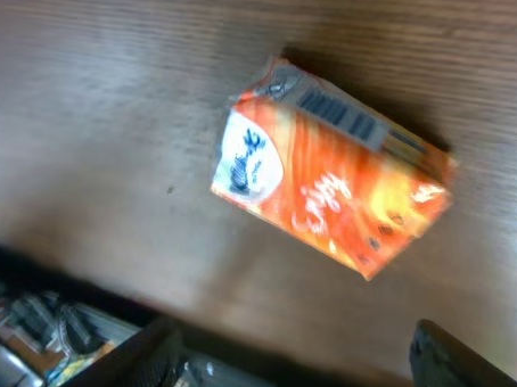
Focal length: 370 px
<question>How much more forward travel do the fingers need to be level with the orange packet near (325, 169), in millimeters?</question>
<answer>44</answer>
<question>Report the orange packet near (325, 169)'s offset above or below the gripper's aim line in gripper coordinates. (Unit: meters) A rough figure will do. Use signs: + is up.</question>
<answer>0.03</answer>
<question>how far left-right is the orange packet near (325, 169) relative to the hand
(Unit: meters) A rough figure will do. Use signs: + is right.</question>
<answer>0.01</answer>
